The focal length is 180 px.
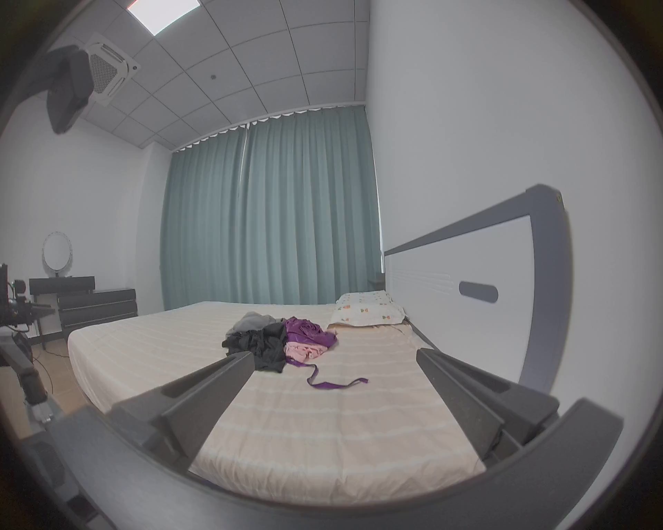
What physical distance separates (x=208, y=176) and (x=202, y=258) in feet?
3.922

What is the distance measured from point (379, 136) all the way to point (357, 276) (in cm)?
145.1

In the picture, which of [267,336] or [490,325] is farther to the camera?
[267,336]

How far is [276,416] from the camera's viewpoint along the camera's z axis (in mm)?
333

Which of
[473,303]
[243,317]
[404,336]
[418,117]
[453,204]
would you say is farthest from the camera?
[243,317]

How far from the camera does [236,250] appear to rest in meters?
2.057

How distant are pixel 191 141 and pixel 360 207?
10.003 feet

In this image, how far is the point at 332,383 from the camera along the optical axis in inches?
18.26

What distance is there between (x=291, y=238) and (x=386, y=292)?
119.1 cm

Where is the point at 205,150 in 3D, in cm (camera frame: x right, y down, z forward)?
(-197.1, -181.2, 214.3)

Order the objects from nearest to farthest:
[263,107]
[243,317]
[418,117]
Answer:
[418,117] < [243,317] < [263,107]

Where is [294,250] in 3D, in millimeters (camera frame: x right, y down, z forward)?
(-421, -166, 1998)

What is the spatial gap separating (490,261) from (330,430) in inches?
19.69

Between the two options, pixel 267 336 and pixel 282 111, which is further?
pixel 282 111

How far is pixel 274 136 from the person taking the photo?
2.025 m

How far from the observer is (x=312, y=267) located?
1.983 m

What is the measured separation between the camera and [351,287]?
199.8 centimetres

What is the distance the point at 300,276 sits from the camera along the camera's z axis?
6.550 feet

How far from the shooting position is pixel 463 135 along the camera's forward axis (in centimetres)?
32.5

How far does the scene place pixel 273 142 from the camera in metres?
2.023

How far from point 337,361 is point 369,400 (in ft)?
0.739

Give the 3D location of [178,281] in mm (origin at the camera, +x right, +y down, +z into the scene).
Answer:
(-2322, 243, 2195)

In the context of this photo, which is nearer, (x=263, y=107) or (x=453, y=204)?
(x=453, y=204)
